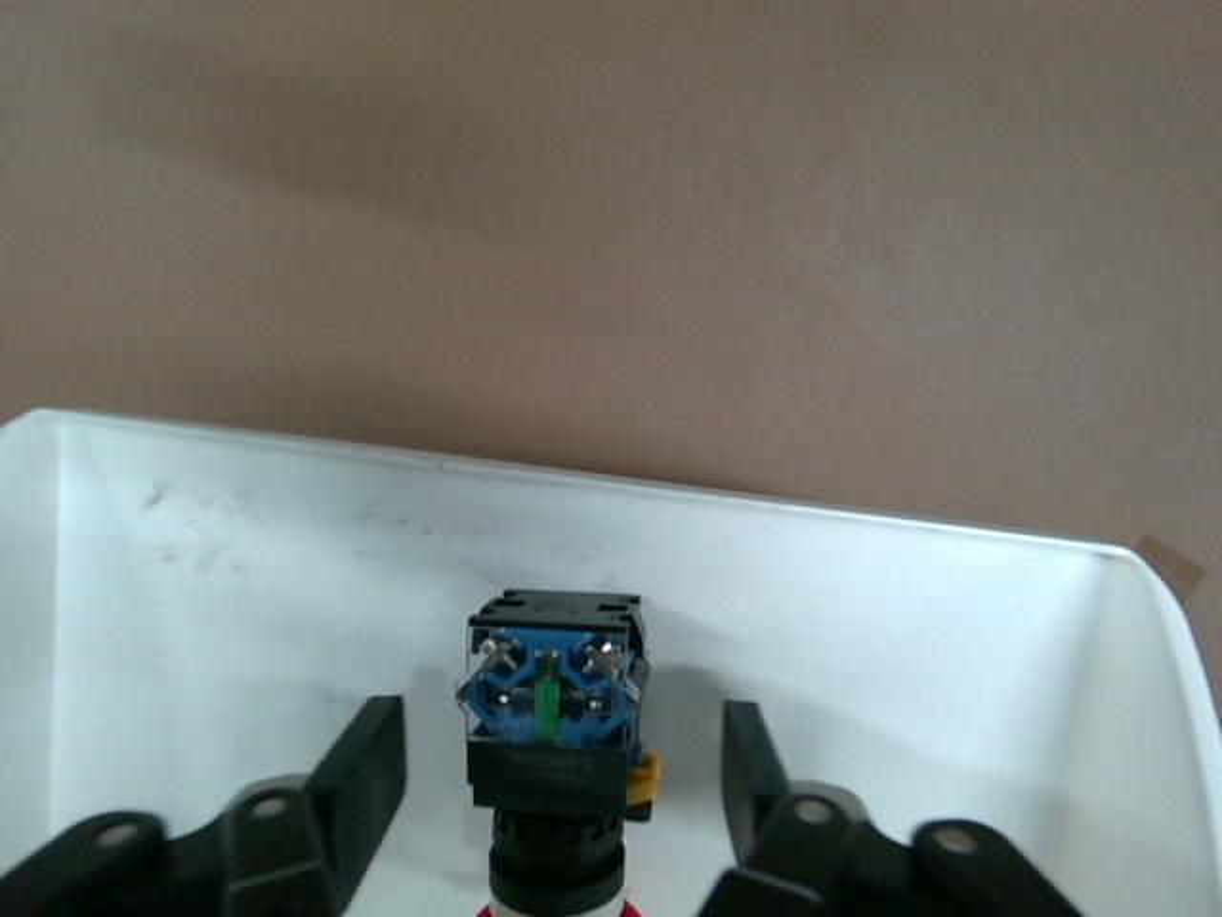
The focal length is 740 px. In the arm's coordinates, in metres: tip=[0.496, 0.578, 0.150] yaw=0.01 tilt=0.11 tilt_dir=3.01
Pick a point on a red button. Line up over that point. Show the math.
Red button: pixel (554, 717)
Going straight down, the gripper lands at: (567, 730)
Error right in the image ≈ 0.001 m
Error up in the image ≈ 0.011 m
Image right, in the arm's axes = (cos(yaw), sin(yaw)) = (cos(0.01), sin(0.01)) = (1.000, 0.010)
Image up, in the arm's axes = (-sin(yaw), cos(yaw)) = (-0.010, 1.000)
Move = error right × image right + error up × image up = 0.001 × (1.000, 0.010) + 0.011 × (-0.010, 1.000) = (0.001, 0.011) m
Goal = tip + move = (0.496, 0.578) + (0.001, 0.011) = (0.497, 0.589) m
Length of the move = √(0.001² + 0.011²) = 0.011 m
Already lined up (within 0.02 m)? 0.011 < 0.02, so yes
